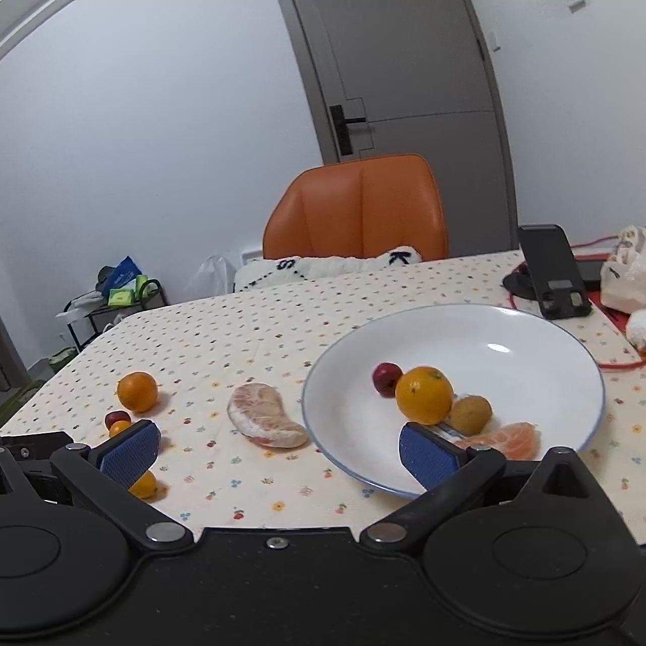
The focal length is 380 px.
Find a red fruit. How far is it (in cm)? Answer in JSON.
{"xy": [386, 378], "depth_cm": 26.9}
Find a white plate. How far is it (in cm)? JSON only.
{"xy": [518, 324], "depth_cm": 26.0}
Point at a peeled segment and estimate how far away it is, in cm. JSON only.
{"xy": [505, 440], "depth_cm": 17.4}
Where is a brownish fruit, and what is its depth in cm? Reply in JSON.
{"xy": [470, 414], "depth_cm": 20.8}
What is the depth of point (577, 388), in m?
0.19
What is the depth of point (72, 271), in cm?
215.1
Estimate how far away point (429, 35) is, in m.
1.19
